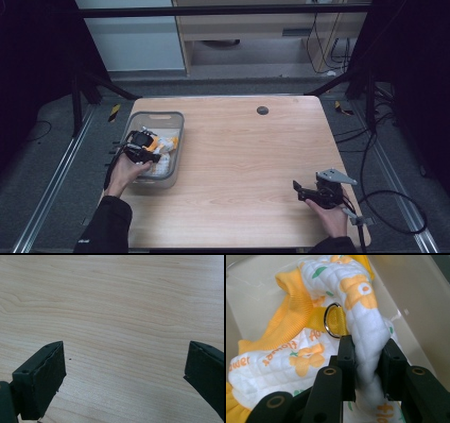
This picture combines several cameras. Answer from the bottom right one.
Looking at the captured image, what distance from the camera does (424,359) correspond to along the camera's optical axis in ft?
0.51

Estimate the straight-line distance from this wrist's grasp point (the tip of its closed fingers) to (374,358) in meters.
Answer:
0.03

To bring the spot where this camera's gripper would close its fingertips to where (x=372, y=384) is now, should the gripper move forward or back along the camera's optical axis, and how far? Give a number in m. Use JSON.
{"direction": "back", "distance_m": 0.028}

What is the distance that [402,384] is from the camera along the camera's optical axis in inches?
2.96

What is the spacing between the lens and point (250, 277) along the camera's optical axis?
194 mm

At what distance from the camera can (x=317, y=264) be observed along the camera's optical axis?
0.365 feet

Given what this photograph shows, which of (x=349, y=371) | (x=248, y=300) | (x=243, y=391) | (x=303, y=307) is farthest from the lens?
(x=248, y=300)

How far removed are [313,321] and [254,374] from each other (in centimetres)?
5.8

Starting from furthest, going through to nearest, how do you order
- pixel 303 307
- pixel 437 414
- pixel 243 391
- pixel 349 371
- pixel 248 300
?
pixel 248 300 → pixel 303 307 → pixel 243 391 → pixel 349 371 → pixel 437 414

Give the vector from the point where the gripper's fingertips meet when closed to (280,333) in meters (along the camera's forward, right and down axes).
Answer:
(0.024, -0.068, -0.012)

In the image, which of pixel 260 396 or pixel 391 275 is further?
pixel 391 275

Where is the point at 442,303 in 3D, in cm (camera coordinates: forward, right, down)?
(10.1, 7.4, -2.5)

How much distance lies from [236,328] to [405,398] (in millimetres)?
190

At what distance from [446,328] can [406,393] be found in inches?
2.81

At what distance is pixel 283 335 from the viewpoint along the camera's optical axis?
0.13 meters

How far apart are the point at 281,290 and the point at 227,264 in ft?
0.23

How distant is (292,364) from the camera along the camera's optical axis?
0.339ft

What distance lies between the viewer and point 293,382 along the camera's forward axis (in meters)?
0.11

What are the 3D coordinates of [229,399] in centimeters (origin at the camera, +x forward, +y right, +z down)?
(11.7, -7.9, 4.4)

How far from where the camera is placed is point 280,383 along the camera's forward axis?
108mm

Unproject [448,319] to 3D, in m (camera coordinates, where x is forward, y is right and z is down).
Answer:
(0.102, 0.079, -0.014)

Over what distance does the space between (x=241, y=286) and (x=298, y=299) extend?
0.10 metres

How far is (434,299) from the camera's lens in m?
0.11

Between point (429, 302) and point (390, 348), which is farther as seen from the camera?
point (429, 302)

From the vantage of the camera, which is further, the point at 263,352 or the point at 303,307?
the point at 303,307

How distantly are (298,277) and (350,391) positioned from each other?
103 mm

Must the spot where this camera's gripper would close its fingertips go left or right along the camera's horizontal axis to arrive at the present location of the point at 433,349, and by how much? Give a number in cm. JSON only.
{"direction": "right", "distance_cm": 7.2}
